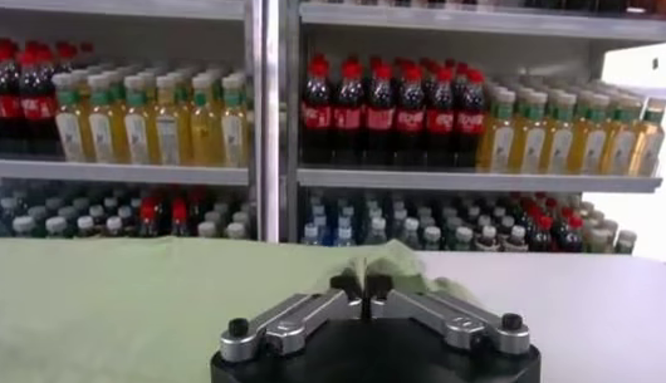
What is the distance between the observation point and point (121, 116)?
3.146 ft

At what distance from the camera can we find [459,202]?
3.962ft

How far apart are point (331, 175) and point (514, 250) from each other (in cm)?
49.4

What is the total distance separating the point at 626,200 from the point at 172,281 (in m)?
1.708

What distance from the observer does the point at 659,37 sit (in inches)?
35.11

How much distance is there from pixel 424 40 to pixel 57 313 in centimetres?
112.4

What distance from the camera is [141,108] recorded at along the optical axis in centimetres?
94.6

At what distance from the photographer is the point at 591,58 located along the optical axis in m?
1.235

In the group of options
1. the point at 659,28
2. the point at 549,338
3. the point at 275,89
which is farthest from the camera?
the point at 659,28

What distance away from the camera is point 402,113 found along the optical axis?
0.944 meters

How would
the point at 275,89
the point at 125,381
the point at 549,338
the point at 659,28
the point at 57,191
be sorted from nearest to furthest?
the point at 125,381, the point at 549,338, the point at 275,89, the point at 659,28, the point at 57,191

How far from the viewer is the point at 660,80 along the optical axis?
1401 mm

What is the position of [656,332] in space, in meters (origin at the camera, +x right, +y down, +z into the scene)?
(0.263, 0.115, 0.324)

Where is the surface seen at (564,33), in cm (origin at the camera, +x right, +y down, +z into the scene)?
(50.6, -34.5, 88.0)

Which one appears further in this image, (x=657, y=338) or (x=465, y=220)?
(x=465, y=220)

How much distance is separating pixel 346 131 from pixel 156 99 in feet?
1.435

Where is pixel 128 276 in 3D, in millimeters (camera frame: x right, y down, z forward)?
(-184, 77, 383)

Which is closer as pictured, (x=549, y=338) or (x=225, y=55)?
(x=549, y=338)

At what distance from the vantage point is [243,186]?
47.10 inches

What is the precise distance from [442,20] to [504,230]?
0.537 meters

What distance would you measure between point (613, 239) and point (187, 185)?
44.67 inches

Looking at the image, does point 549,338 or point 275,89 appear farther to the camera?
point 275,89

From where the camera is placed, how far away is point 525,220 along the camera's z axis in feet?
3.493
